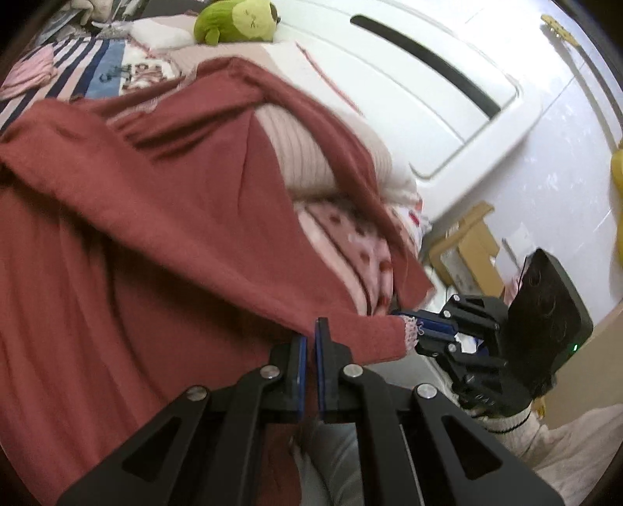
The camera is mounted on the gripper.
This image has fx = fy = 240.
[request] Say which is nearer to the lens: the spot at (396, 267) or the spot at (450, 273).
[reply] the spot at (396, 267)
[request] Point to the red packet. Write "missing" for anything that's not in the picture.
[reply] missing
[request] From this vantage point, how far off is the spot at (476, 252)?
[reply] 370 mm
